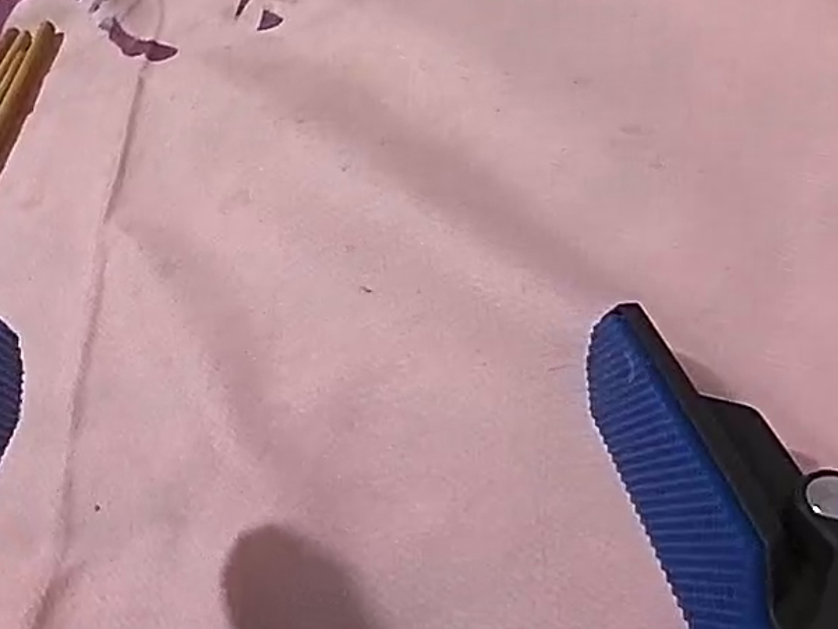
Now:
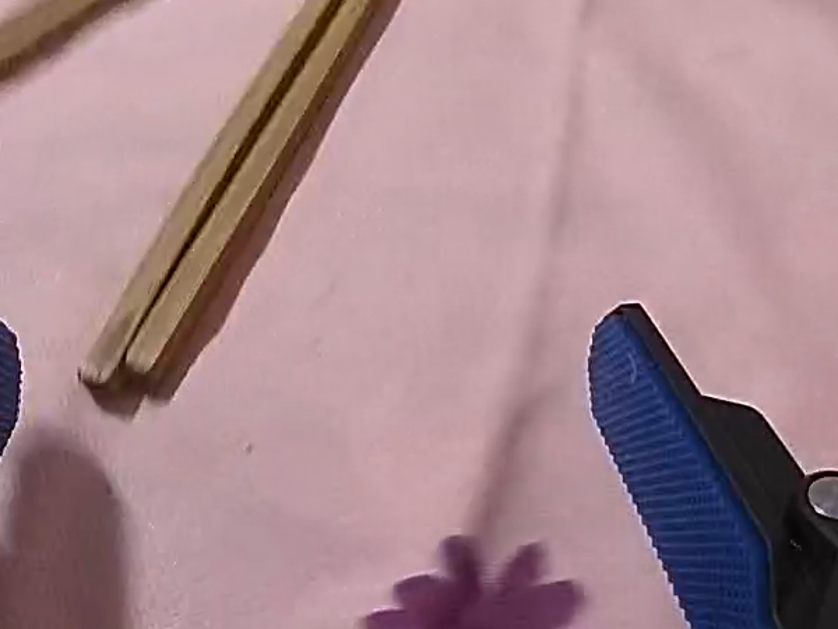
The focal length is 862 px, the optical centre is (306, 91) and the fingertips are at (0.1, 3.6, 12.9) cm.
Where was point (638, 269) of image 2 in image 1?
[142, 443]
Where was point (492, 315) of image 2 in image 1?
[30, 511]
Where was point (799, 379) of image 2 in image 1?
[283, 514]
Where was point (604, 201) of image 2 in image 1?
[114, 387]
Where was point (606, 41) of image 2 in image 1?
[129, 224]
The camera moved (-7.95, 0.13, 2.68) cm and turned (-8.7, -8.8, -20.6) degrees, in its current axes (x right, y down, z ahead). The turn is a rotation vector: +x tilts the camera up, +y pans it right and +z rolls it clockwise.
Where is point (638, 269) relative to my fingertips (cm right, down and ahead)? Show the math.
In image 1: (142, 443)
Lens distortion: too large to triangulate
Depth ≈ 13.4 cm
Right of the camera ≈ 5.5 cm
Down from the camera ≈ 3.0 cm
Offset = (right, down, depth) − fingertips = (5.5, 3.0, 13.4) − (0.1, 3.6, 12.9) = (5.4, -0.6, 0.5) cm
Between the fingers? no
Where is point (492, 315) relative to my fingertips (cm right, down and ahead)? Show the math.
In image 1: (30, 511)
Lens distortion: too large to triangulate
Depth ≈ 13.3 cm
Right of the camera ≈ 3.0 cm
Down from the camera ≈ 3.6 cm
Offset = (right, down, depth) − fingertips = (3.0, 3.6, 13.3) − (0.1, 3.6, 12.9) = (2.9, 0.0, 0.4) cm
Between the fingers? maybe
